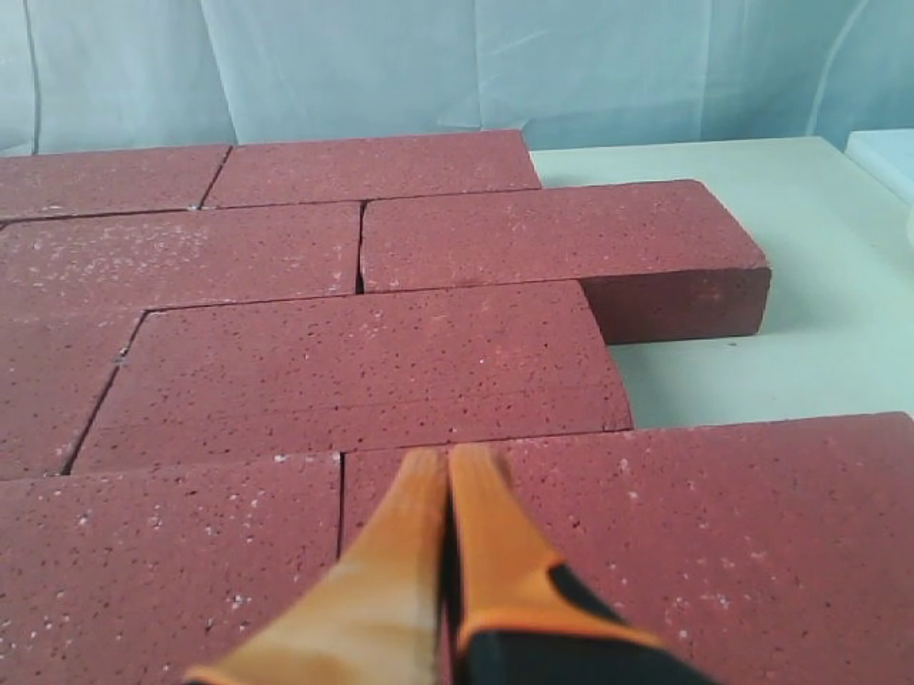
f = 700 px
Input: Relative to where the hand is now, is the brick at <667, 267> left or right?
[A] right
[B] left
Output: [A]
Input: Looking at this photo, what's the depth of the brick at <667, 267>?
[A] 62.5 cm
[B] 152.3 cm
[C] 40.1 cm
[D] 97.6 cm
Output: [C]
